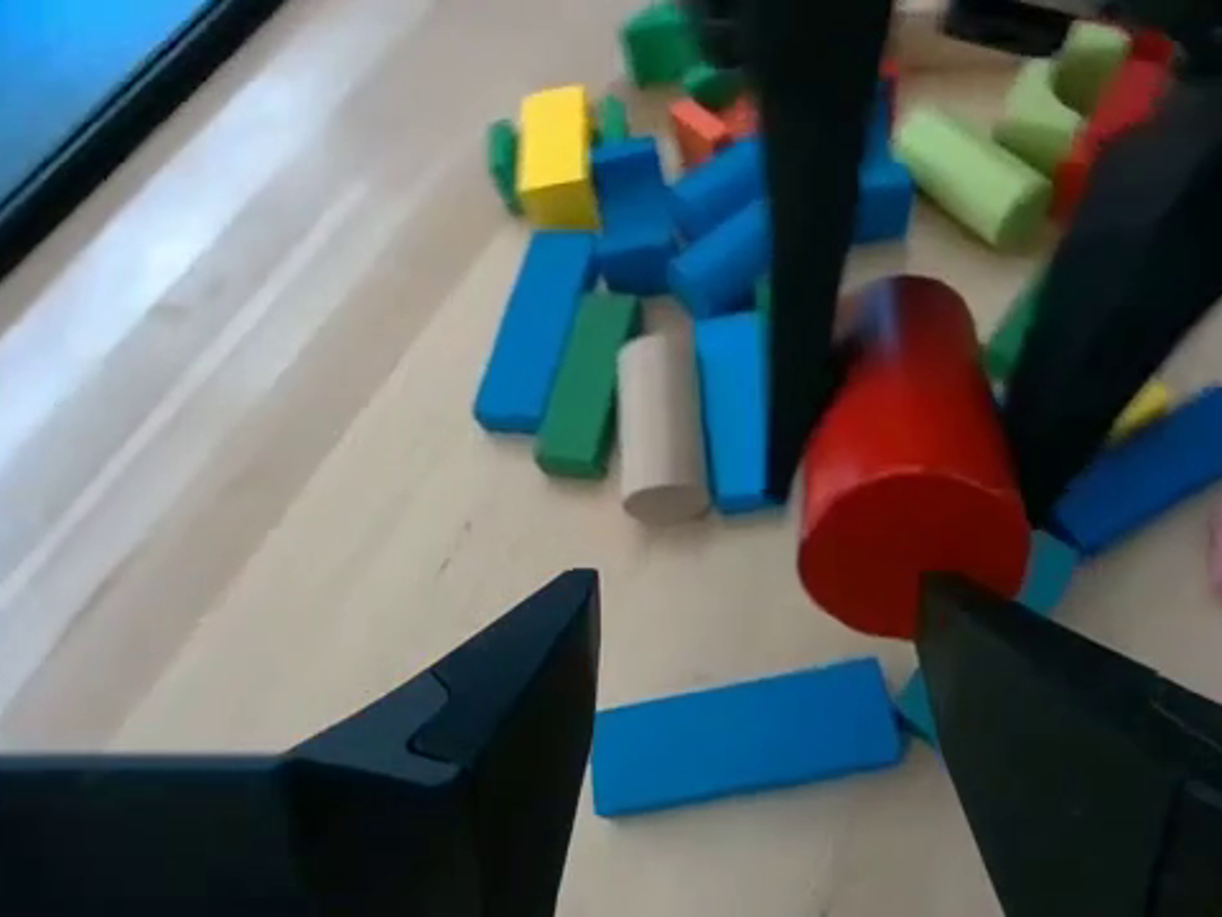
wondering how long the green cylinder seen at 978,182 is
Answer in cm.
about 6.6 centimeters
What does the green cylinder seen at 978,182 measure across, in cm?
about 2.9 centimeters
